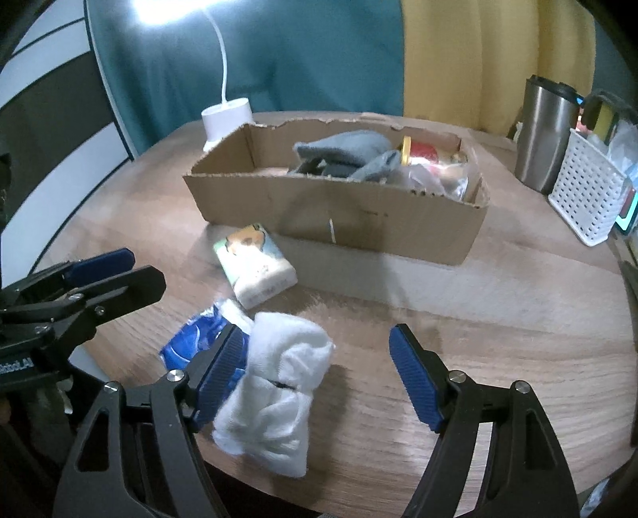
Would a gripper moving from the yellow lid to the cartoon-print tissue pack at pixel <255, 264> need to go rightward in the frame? no
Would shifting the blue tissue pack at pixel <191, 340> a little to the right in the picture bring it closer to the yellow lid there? yes
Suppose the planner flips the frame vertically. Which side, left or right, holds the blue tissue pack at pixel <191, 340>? left
